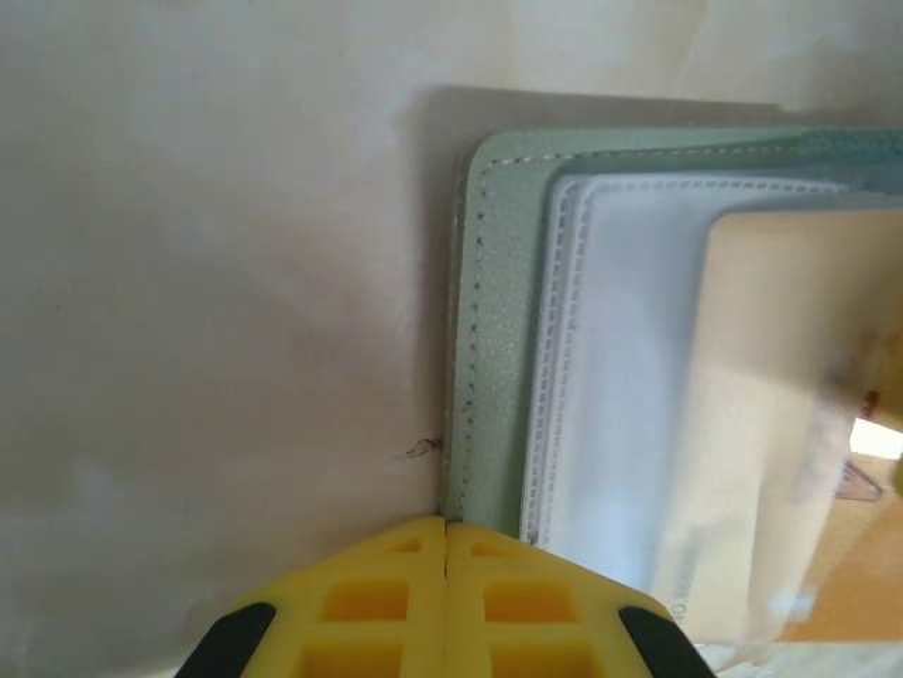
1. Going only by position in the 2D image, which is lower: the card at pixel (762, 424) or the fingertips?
The fingertips.
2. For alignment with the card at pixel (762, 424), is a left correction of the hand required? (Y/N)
N.
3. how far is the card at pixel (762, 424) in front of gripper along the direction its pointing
0.009 metres.
